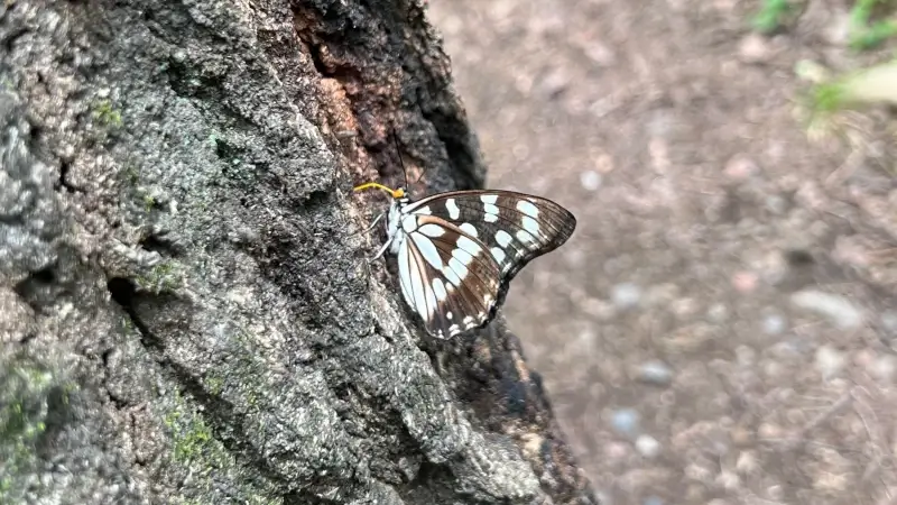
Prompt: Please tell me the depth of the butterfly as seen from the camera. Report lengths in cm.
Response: Depth: 24.0 cm.

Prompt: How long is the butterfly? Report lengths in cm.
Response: Maybe 4.6 cm.

